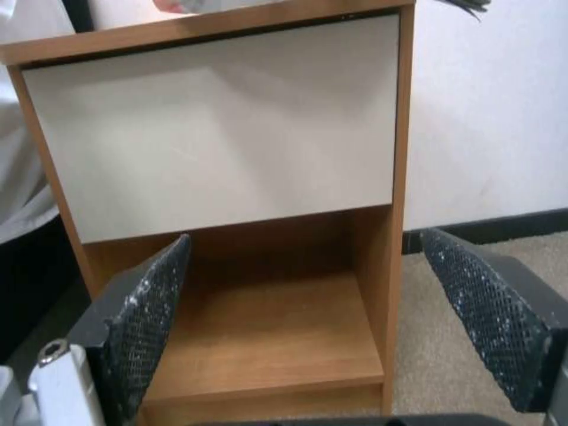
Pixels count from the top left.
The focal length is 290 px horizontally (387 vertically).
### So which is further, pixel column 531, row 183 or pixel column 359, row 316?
Looks like pixel column 531, row 183.

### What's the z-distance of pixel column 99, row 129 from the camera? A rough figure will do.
0.31 m.

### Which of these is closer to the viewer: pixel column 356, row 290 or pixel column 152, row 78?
The nearer one is pixel column 152, row 78.

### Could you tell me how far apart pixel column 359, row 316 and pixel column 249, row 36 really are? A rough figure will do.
I'd say 0.40 m.

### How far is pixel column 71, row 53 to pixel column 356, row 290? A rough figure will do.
I get 0.51 m.

